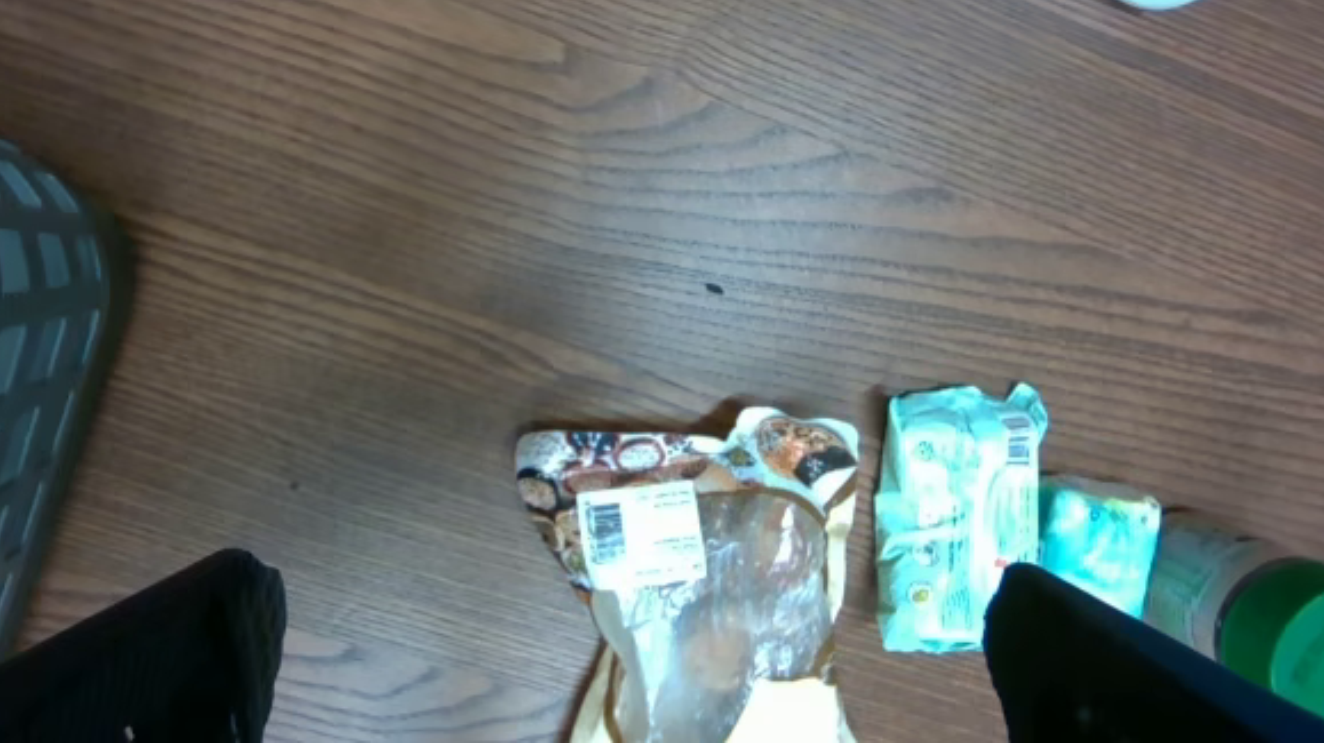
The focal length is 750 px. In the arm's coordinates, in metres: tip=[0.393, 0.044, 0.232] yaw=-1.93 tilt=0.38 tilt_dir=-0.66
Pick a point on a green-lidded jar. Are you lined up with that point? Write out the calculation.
Green-lidded jar: pixel (1254, 604)
Where the gripper would land: (564, 357)
Error right in the image ≈ 0.280 m
Error up in the image ≈ -0.094 m
Image right, in the arm's axes = (cos(yaw), sin(yaw)) = (cos(-1.93), sin(-1.93)) = (-0.352, -0.936)
Image up, in the arm's axes = (-sin(yaw), cos(yaw)) = (0.936, -0.352)
Move = error right * image right + error up * image up = 0.280 * (-0.352, -0.936) + (-0.094) * (0.936, -0.352) = (-0.187, -0.229) m
Target = tip + move = (0.393, 0.044) + (-0.187, -0.229) = (0.206, -0.185) m
Length of the move = sqrt((-0.187)^2 + (-0.229)^2) = 0.296 m
Lined up (within 0.02 m)? 0.296 >= 0.02, so no
